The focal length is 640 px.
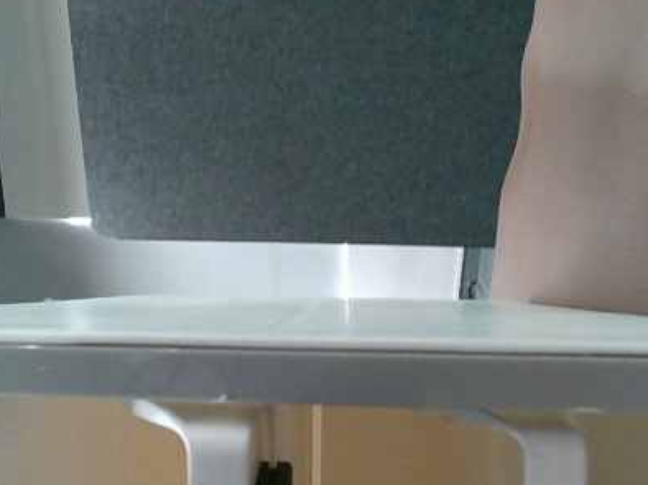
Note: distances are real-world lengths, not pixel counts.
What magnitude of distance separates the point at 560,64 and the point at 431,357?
0.343 metres

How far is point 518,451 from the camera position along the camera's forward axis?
13.0 cm

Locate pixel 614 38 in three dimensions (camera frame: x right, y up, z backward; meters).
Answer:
(0.145, 0.102, -0.334)

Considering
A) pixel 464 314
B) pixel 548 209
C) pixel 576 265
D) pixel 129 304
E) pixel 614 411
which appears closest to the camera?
pixel 614 411

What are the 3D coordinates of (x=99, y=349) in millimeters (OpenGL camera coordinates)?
(-46, -22, -127)

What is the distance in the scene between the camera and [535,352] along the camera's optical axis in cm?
12.4

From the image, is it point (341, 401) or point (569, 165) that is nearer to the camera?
point (341, 401)

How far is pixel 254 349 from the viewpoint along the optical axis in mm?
126

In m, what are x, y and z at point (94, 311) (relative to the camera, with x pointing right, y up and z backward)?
(-0.077, -0.023, -0.207)

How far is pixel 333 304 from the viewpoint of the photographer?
28.0 centimetres

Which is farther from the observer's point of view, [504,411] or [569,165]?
[569,165]

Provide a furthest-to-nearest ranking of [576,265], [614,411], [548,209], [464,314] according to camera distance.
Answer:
[548,209] → [576,265] → [464,314] → [614,411]

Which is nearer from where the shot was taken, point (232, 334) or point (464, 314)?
point (232, 334)

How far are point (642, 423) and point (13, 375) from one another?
166mm

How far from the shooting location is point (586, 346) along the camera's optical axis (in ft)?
0.412

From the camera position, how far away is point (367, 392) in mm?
125

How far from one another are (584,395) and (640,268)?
0.193 metres

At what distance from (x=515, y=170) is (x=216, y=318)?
0.371m

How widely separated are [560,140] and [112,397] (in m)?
0.351

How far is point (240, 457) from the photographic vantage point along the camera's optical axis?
0.401 ft

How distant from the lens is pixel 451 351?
12.5 cm

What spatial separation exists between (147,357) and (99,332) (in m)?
0.014

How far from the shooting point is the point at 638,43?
0.999 feet
